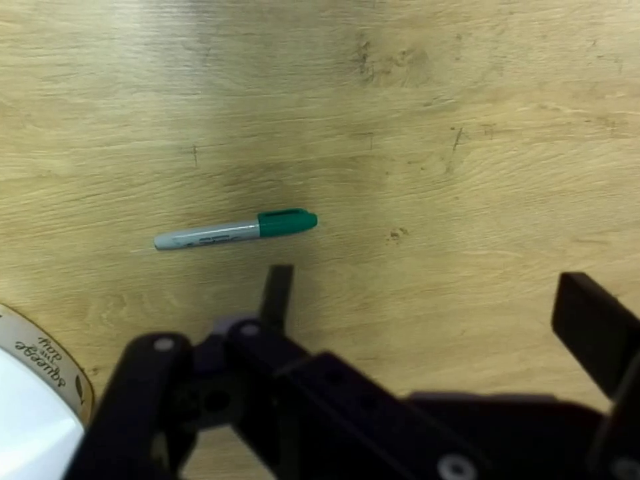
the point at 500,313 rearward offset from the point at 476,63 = 10.6 centimetres.
